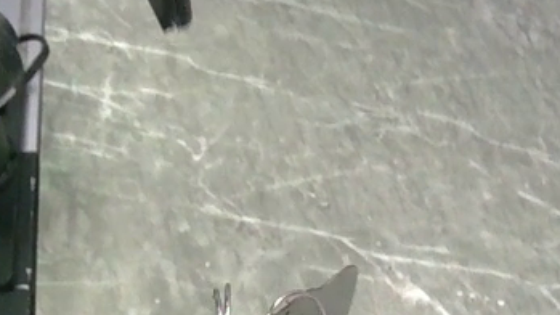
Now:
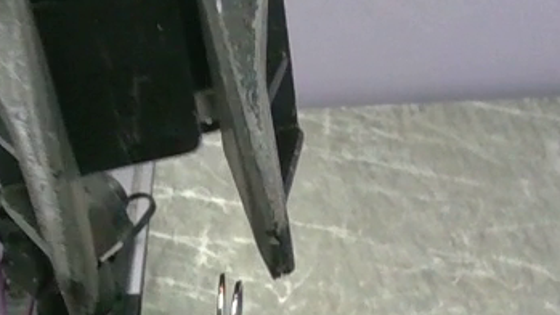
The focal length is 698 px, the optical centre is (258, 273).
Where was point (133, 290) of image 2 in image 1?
[29, 147]
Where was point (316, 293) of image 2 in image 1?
[234, 150]
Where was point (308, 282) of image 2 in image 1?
[225, 137]
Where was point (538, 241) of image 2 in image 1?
[463, 96]
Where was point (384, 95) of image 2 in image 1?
out of view
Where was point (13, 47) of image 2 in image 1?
out of view
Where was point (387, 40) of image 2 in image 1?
out of view
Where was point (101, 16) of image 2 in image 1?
out of view
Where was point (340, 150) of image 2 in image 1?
out of view
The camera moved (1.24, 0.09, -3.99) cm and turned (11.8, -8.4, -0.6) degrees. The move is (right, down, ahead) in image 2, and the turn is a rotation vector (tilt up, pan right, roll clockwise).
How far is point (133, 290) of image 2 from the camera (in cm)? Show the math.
Match in image 1: (29, 147)
Lens distortion: small
With the camera's turn undone = (29, 147) rotated by (-11.8, 8.4, 0.6) degrees = (141, 292)
Shift in x = 141 - 133 = 8 px, too small to triangulate
Estimated depth: about 59.1 cm
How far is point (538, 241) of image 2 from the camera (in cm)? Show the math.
Match in image 1: (463, 96)
Lens distortion: small
With the camera's turn undone = (463, 96) rotated by (-11.8, 8.4, 0.6) degrees = (573, 241)
Shift in x = 573 - 538 = 35 px
Pixels from centre = 573 - 258 = 315 px
Depth = (focal length * move right - pixels from centre * move ahead) / shift = (698 * 1.24 - 315 * (-3.99)) / 35 = (865.52 - (-1256.85)) / 35 = 2122.37 / 35 = 60.6 cm
